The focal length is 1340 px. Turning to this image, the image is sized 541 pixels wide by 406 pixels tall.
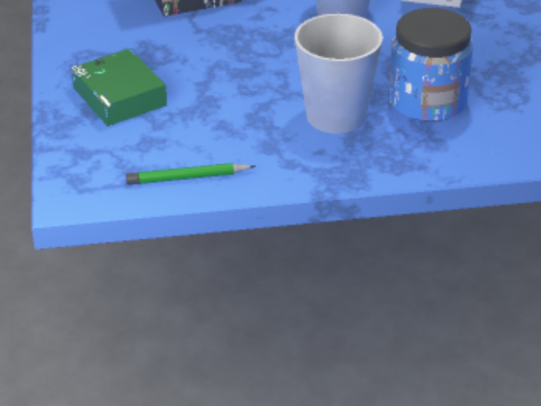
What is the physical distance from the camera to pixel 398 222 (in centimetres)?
229.7

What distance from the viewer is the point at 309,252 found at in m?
2.239

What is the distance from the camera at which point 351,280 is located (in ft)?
7.173

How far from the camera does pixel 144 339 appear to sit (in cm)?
208.3

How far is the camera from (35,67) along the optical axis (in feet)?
4.818

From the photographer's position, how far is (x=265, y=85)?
4.723 feet
